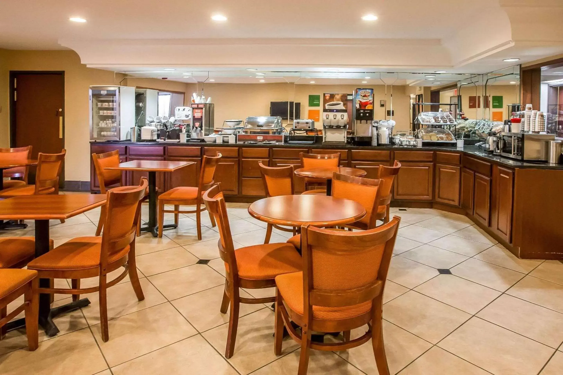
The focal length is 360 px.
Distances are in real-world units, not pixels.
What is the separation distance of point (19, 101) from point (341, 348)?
822cm

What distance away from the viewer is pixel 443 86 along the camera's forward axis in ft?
22.1

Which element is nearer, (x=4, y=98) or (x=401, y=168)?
(x=401, y=168)

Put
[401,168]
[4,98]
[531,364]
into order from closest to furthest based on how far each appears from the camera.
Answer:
1. [531,364]
2. [401,168]
3. [4,98]

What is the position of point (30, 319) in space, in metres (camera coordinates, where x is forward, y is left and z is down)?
(2.05, 1.43, 0.75)

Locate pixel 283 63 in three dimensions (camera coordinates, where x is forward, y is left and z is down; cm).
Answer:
(607, -4, -209)

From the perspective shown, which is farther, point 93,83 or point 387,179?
point 93,83

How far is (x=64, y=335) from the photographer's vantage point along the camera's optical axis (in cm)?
229

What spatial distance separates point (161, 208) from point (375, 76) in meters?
4.69

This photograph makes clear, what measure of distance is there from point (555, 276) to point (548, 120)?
3371mm

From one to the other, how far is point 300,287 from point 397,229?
22.9 inches

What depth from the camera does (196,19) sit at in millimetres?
4949

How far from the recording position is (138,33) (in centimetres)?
573

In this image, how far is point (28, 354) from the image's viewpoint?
208 cm

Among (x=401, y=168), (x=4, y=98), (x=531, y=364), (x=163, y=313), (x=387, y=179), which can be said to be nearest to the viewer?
(x=531, y=364)

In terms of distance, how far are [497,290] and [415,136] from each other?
422 centimetres

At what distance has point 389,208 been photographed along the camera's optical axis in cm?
541

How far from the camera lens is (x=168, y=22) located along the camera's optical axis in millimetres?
5094

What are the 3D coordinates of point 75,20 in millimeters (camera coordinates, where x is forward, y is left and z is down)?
(5047, 2887, -2340)

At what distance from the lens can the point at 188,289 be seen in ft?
9.78

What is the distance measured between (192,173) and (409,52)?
418 centimetres

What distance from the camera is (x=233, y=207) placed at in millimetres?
6004

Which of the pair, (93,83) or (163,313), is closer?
(163,313)
